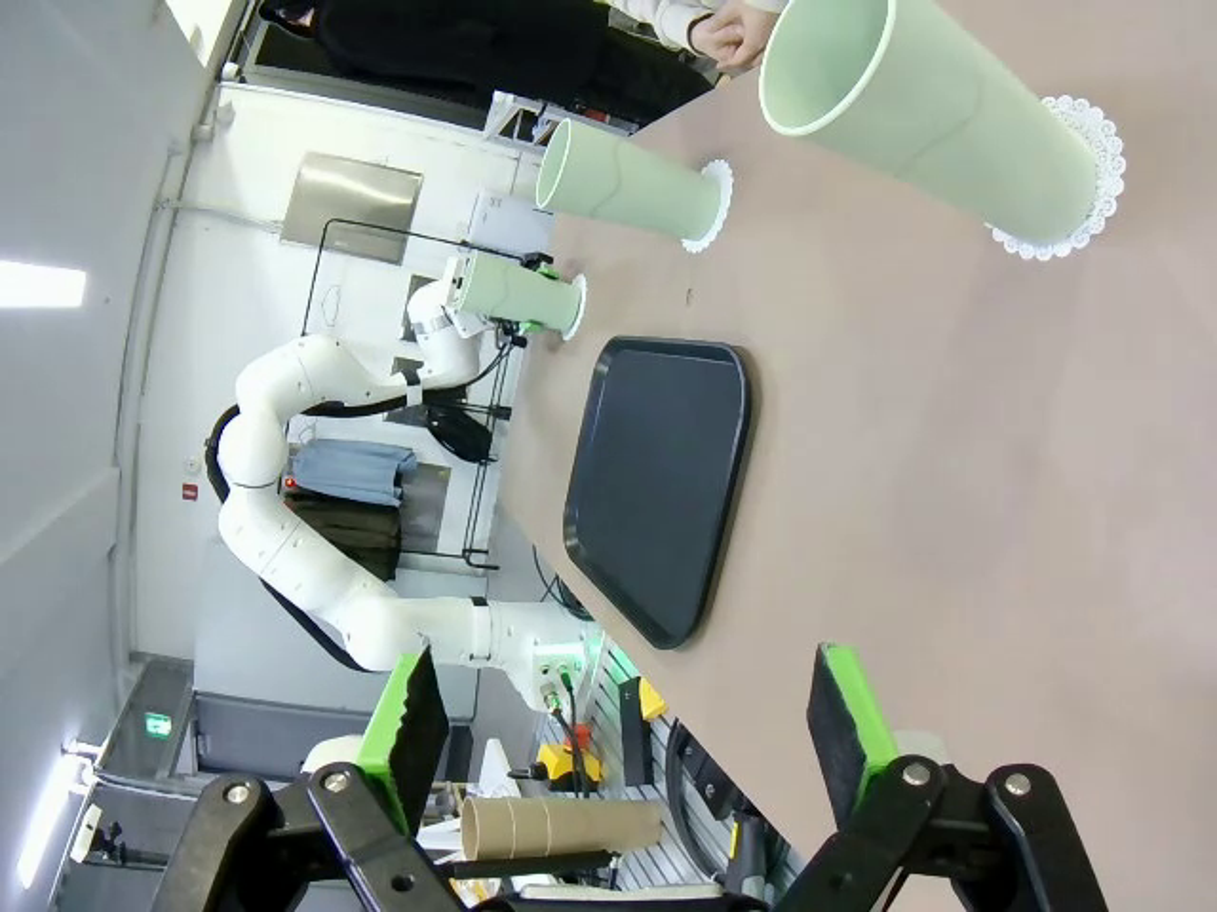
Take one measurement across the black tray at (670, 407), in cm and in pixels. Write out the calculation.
Real size ≈ 26.6 cm
Edge pixels: (623, 614), (684, 340)
Size in the image = sqrt((684 - 623)^2 + (614 - 340)^2) = 281 px
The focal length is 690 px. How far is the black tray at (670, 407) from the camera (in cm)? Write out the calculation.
Distance from the camera = focal length * real size / size in the image = 690 * 26.6 / 281 = 65.3 cm
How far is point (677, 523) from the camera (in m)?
0.602
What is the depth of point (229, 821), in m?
0.082
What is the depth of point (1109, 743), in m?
0.223
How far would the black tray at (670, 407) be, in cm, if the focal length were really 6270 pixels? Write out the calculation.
Distance from the camera = focal length * real size / size in the image = 6270 * 26.6 / 281 = 593.5 cm
